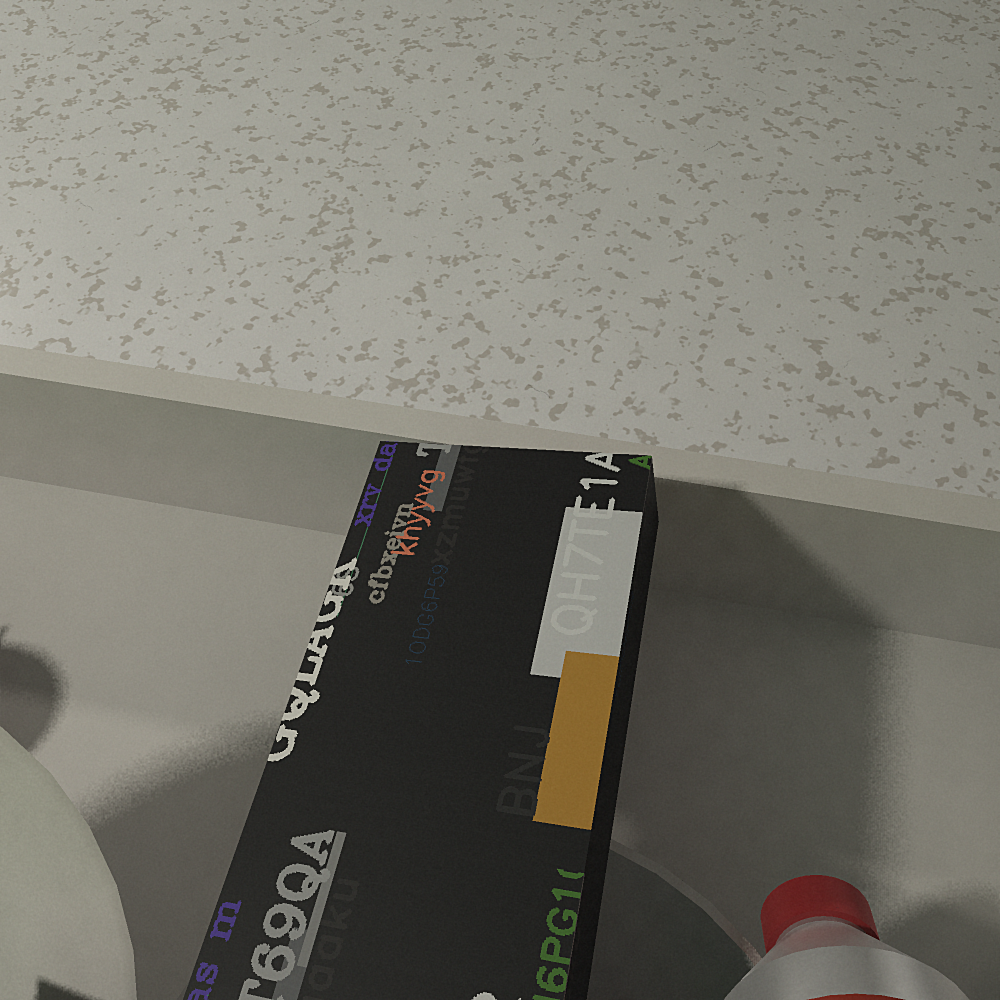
How far from the camera would you say the surface at (x=734, y=13) is?
1. 1.100 m
2. 0.410 m
3. 0.672 m
Answer: 3.
How far from the camera would you say the surface at (x=204, y=279) is?
1. 0.520 m
2. 0.938 m
Answer: 1.
How far from the camera would you say the surface at (x=128, y=458) is?
1. 0.409 m
2. 0.770 m
Answer: 1.
How far from the camera would you say the surface at (x=833, y=285) is?
1. 0.244 m
2. 0.116 m
3. 0.514 m
4. 0.055 m
Answer: 3.
How far from the camera would you say the surface at (x=674, y=620) is?
1. 0.397 m
2. 0.180 m
Answer: 1.
